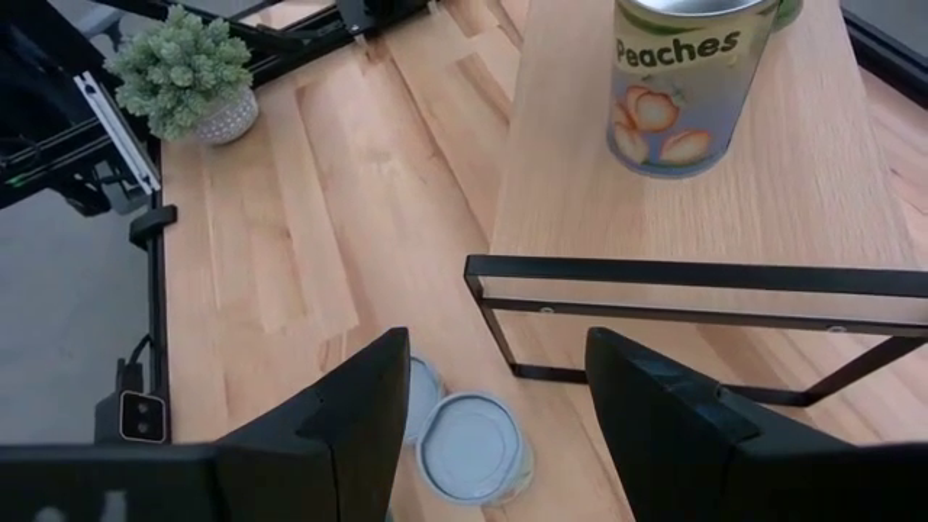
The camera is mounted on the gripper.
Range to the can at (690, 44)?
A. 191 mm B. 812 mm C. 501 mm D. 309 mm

A. 191 mm

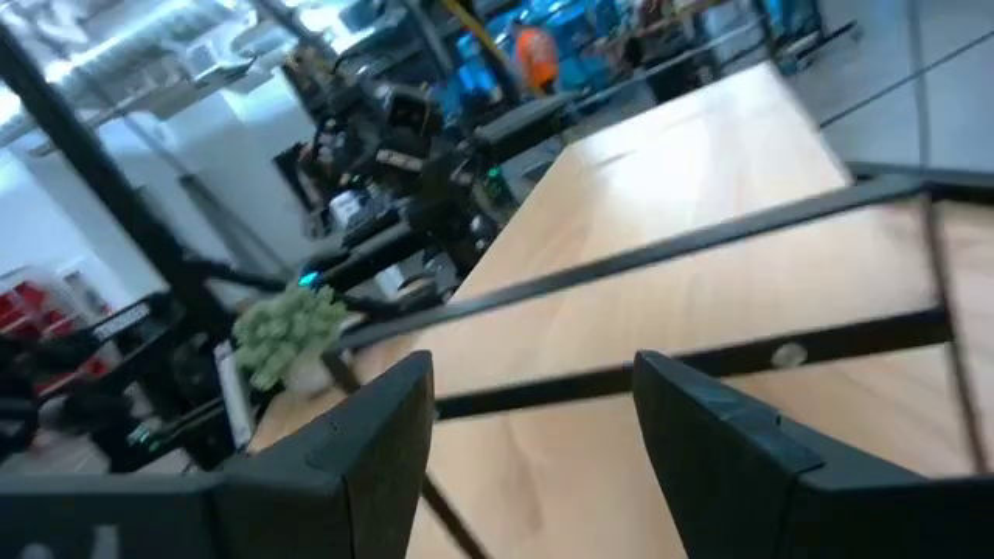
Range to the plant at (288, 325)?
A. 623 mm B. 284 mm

A. 623 mm

